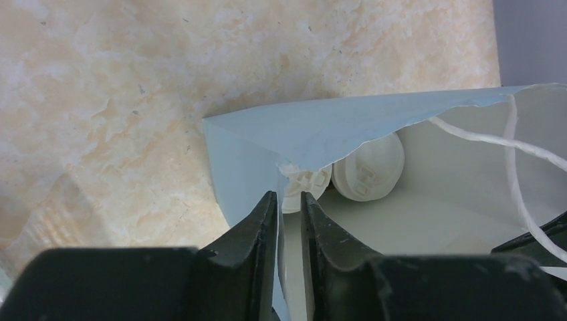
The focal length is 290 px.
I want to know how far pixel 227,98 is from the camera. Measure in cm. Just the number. 35.6
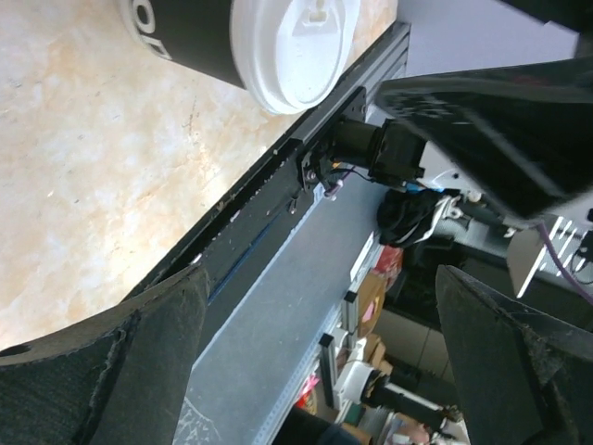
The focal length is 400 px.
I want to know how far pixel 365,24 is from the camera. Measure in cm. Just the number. 56.4
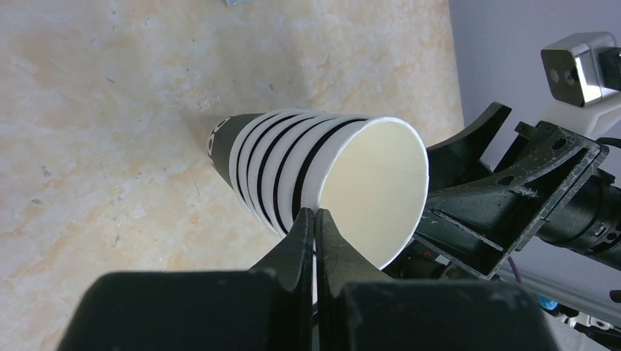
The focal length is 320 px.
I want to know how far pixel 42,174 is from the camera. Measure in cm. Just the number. 25.5
